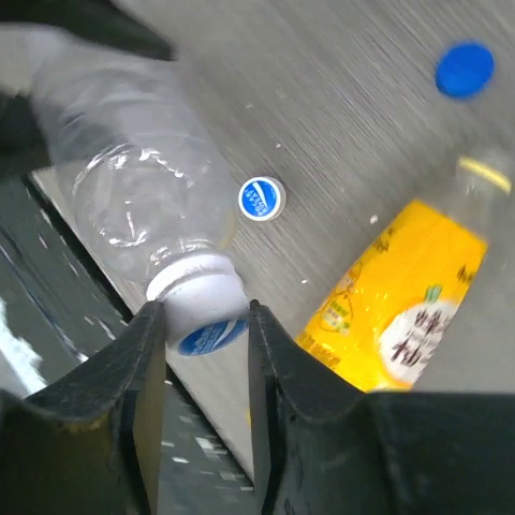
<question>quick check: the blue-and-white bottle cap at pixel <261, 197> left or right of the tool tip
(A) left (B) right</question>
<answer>B</answer>
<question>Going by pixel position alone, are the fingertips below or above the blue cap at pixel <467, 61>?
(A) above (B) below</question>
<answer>B</answer>
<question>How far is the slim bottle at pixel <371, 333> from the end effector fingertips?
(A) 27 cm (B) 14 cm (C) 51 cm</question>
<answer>B</answer>
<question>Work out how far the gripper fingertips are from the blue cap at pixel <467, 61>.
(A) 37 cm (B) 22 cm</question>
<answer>B</answer>
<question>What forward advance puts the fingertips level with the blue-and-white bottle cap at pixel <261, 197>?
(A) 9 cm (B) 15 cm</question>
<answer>B</answer>
